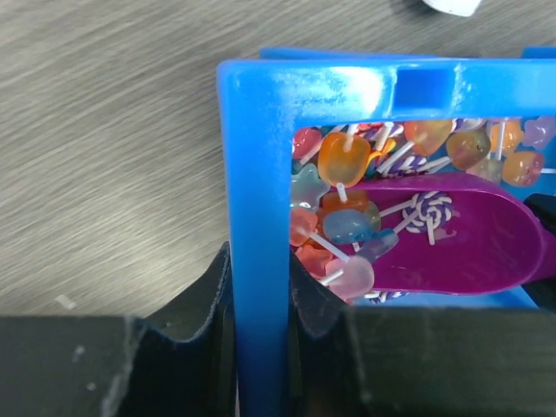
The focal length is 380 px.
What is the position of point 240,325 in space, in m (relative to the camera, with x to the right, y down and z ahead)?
(-0.009, 0.028, 0.089)

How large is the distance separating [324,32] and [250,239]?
6.22 inches

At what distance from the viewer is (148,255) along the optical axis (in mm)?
219

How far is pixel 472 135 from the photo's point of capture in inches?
7.75

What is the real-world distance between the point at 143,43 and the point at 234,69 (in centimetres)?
14.2

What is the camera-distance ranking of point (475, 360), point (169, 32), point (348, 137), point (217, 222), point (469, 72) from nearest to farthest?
point (475, 360) < point (469, 72) < point (348, 137) < point (169, 32) < point (217, 222)

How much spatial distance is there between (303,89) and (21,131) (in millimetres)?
177

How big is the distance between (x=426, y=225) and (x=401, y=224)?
1.3 centimetres

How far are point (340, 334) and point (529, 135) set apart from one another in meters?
0.22

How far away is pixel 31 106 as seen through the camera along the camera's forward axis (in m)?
0.18

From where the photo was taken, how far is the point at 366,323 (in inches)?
1.37

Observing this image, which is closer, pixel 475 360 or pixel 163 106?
pixel 475 360

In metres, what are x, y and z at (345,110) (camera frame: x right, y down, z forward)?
(0.014, -0.020, 0.077)

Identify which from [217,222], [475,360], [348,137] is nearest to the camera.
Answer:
[475,360]

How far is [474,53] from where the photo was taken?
0.720 feet

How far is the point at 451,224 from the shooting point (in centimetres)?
19.6

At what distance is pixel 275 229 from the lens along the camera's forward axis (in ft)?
0.27

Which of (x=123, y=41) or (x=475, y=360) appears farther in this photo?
(x=123, y=41)

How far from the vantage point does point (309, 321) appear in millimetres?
75

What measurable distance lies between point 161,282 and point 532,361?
21.7 centimetres

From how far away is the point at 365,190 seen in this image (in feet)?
0.61

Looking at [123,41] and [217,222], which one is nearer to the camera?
[123,41]

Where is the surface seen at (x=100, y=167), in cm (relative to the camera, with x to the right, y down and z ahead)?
(-9.5, -2.2, 19.9)
